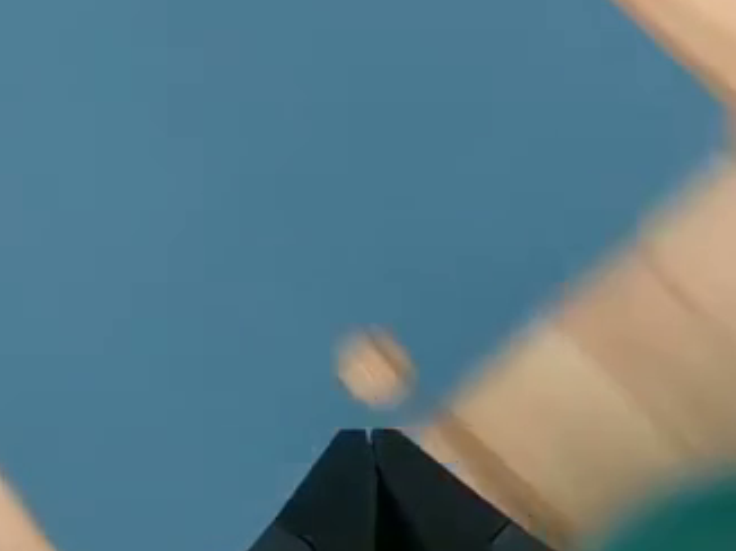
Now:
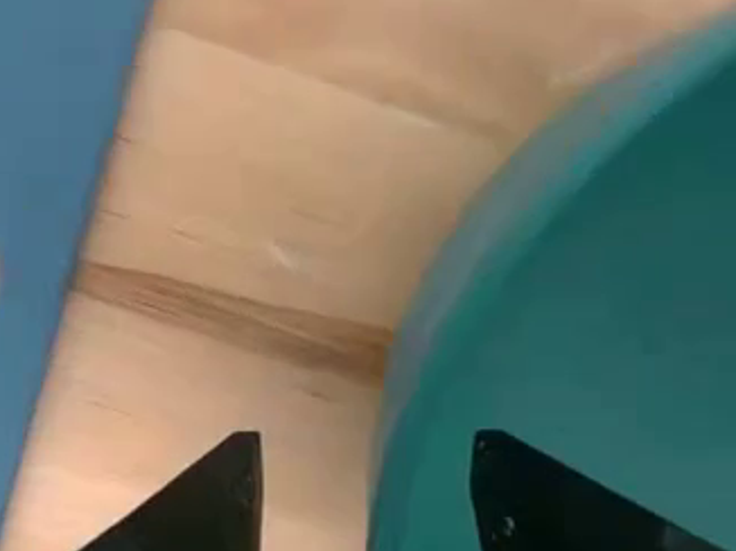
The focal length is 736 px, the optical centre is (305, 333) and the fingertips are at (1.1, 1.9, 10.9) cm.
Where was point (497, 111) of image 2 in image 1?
[696, 439]
